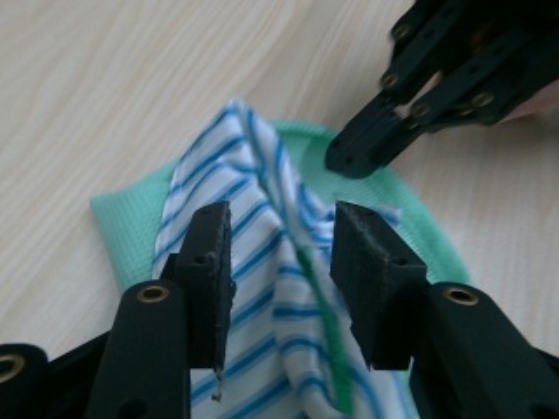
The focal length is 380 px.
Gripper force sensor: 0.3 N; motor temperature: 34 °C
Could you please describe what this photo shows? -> Black gripper fingers reach in from the bottom of the view on either side of a blue-and-white striped fabric item. It lies with mint-green fabric on a pale, wood-grained surface. Another black jointed mechanism comes in from the top right.
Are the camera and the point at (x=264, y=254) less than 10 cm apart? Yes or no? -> No
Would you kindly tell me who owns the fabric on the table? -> Sorry, the photo can't show that.
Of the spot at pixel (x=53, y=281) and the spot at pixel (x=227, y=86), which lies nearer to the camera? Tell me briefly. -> Looks like the spot at pixel (x=53, y=281).
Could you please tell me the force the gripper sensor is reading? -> The gripper force sensor reads 0.3 N.
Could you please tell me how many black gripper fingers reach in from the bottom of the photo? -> Two.
